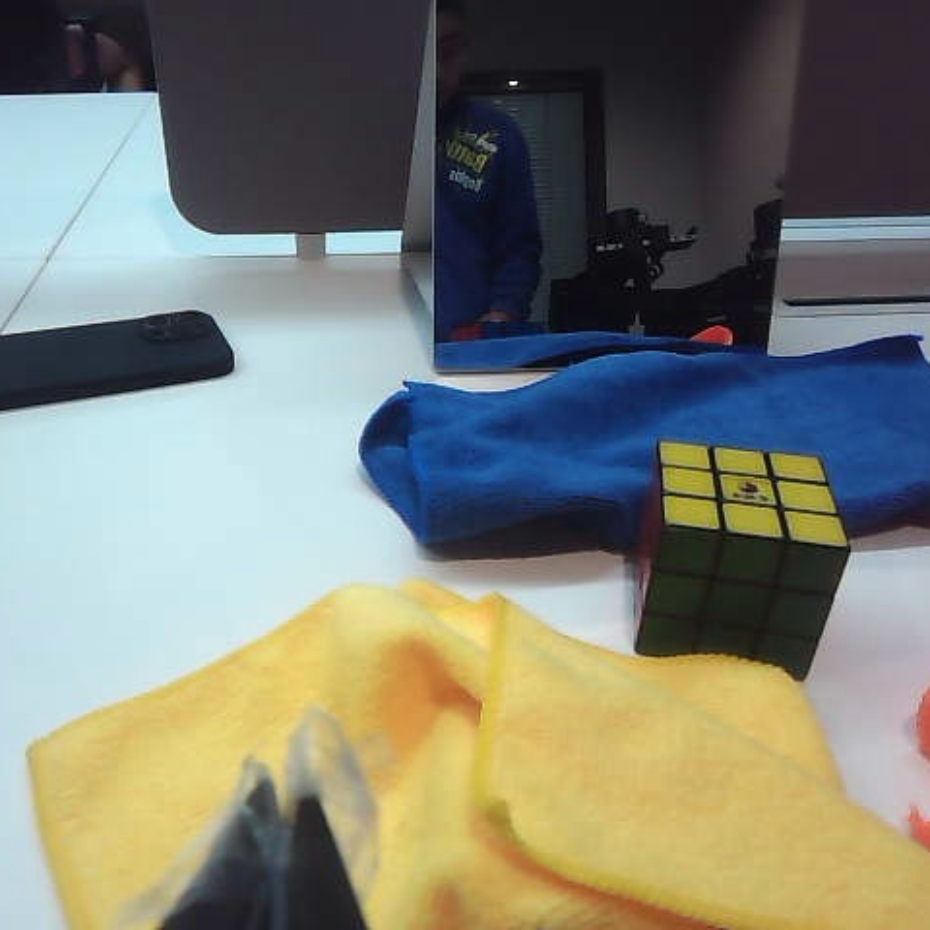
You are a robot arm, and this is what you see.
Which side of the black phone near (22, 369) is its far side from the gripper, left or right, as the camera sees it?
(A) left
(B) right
A
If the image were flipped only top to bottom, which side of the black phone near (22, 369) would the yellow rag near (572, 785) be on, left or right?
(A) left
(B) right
B
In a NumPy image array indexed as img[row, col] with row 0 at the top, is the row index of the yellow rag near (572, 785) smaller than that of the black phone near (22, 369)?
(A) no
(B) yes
A
